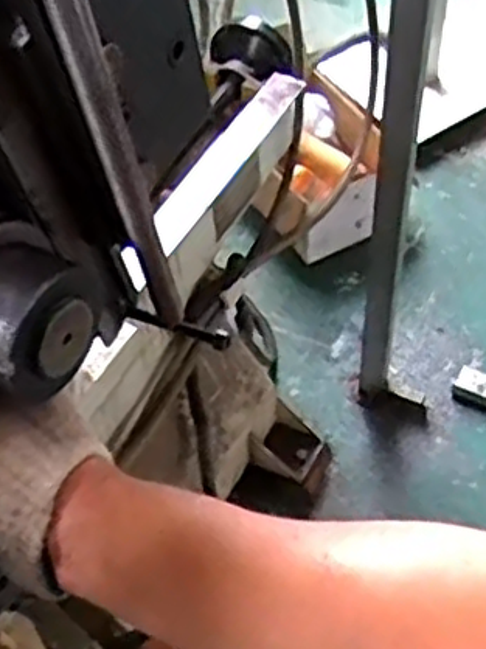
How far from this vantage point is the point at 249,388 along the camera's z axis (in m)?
1.62

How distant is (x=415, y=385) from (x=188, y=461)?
1.909 ft

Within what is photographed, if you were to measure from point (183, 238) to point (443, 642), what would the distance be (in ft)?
3.38

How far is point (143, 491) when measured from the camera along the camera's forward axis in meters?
0.44

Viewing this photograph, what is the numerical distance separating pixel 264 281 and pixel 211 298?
593mm

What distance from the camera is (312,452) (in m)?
1.73

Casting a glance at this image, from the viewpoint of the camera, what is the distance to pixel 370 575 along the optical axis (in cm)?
39.1

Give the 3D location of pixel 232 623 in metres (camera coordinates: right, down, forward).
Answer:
(-0.005, 0.134, 0.409)

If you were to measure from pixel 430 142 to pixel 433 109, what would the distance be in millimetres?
120

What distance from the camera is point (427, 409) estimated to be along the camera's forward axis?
181.1cm

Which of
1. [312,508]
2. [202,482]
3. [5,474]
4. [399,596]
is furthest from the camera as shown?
[312,508]

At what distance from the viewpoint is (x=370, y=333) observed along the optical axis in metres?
1.81

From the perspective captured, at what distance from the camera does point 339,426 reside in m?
1.79

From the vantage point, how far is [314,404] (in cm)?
182.4

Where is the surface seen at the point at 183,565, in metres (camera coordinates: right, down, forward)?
(-0.026, 0.110, 0.417)

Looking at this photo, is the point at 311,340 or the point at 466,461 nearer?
the point at 466,461

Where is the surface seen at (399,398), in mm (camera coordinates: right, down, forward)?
(318, 150, 1820)

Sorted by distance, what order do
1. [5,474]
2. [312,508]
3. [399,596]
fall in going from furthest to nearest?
[312,508], [5,474], [399,596]

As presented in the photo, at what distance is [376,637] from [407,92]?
41.96 inches

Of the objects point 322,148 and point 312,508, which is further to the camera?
point 322,148

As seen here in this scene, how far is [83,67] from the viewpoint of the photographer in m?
0.38

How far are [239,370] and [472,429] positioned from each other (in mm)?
505
